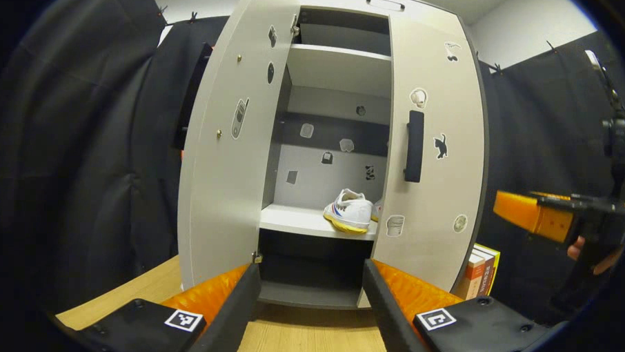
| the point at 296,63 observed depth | 53.2 centimetres. |
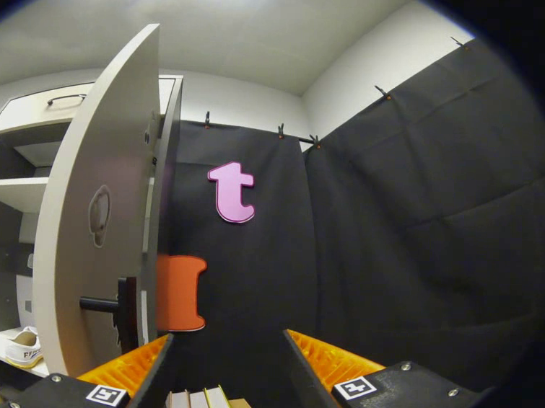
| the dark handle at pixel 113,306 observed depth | 10.0 centimetres. |
